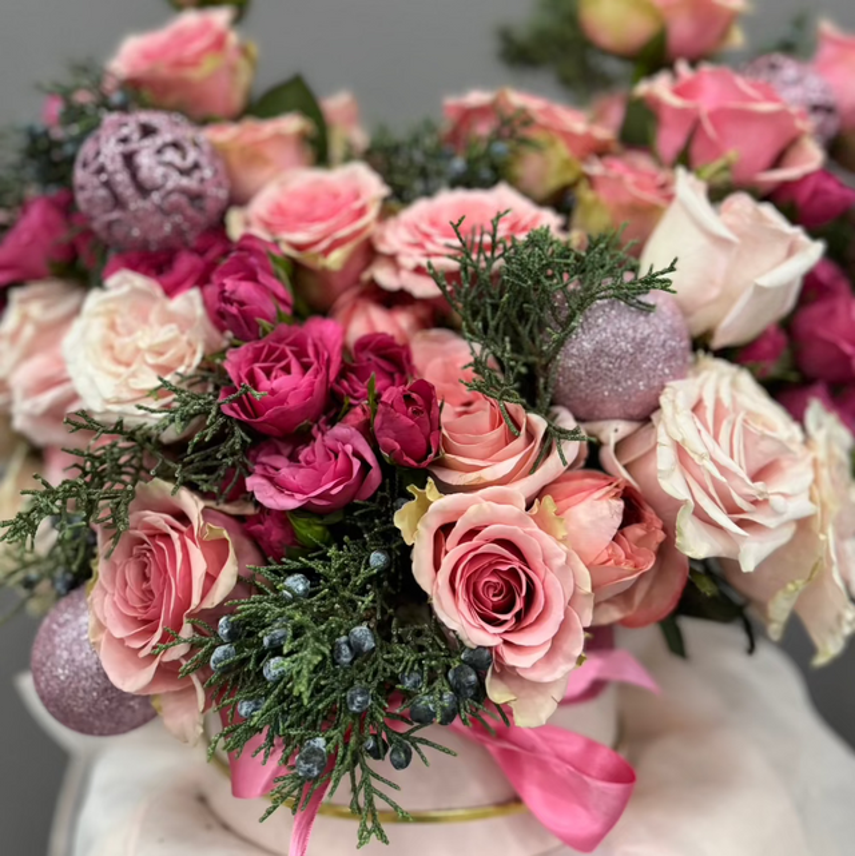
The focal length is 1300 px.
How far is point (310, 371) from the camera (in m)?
0.425
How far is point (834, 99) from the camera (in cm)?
58.7
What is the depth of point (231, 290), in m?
0.442
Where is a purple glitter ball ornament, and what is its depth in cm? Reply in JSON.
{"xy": [150, 182], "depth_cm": 48.7}
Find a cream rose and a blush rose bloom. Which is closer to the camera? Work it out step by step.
Cream rose: at (730, 262), depth ≈ 46.8 cm
Blush rose bloom: at (164, 594), depth ≈ 42.3 cm
Comparison: 42.3 < 46.8
Closer to the camera: blush rose bloom
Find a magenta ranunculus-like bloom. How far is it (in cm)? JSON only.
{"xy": [315, 472], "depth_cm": 41.2}
